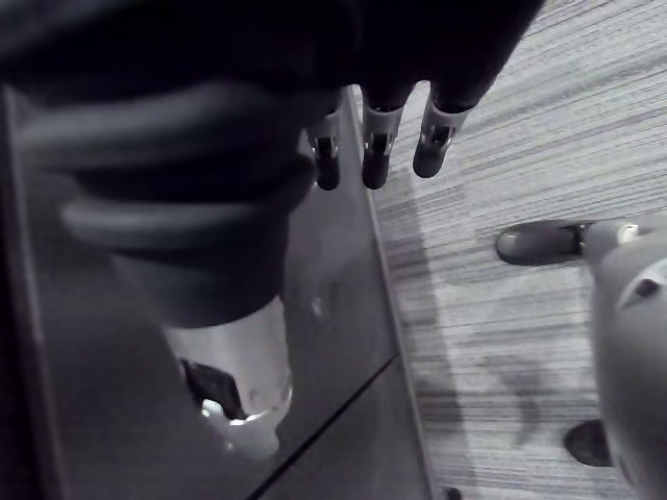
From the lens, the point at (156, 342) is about 11.4 centimeters away.
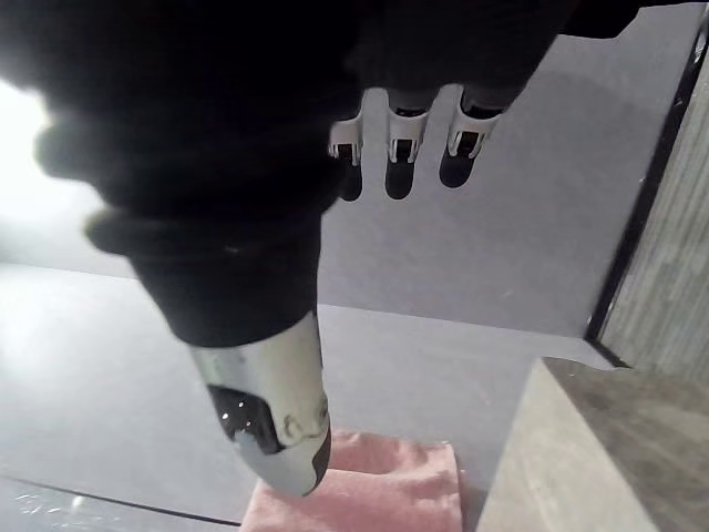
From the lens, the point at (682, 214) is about 85.2 centimeters away.
